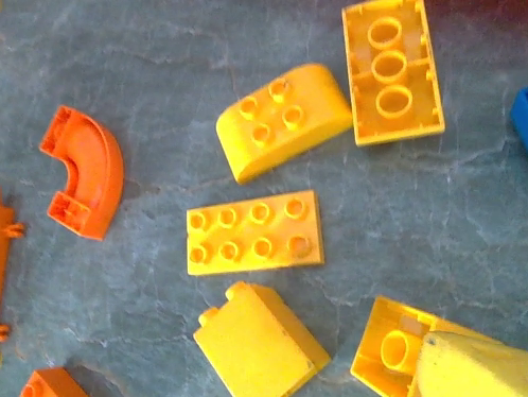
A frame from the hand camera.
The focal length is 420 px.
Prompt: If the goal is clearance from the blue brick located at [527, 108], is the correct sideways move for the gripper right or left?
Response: left

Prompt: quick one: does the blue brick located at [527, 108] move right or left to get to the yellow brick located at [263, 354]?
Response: left

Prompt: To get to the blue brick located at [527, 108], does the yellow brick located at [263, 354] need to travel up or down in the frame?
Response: up

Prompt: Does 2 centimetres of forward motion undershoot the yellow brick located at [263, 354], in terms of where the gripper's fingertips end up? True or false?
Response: true

